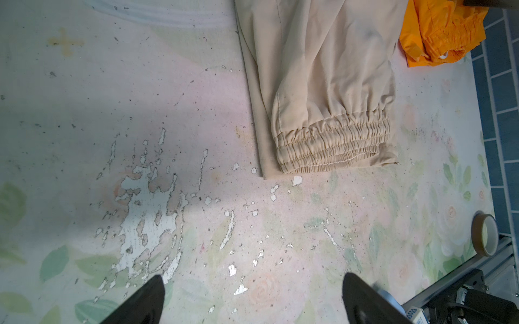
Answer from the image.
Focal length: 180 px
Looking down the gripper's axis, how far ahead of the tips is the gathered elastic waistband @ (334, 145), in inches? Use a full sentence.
The remaining forward travel before the fingers are even with the gathered elastic waistband @ (334, 145) is 5.4 in.

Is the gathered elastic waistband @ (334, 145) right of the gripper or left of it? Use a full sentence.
Aligning the TCP with the gathered elastic waistband @ (334, 145) requires a shift to the right.

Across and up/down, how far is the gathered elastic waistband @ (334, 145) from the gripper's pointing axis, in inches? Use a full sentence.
The sideways and vertical offset from the gripper's axis to the gathered elastic waistband @ (334, 145) is 3.8 in right and 0.9 in up.

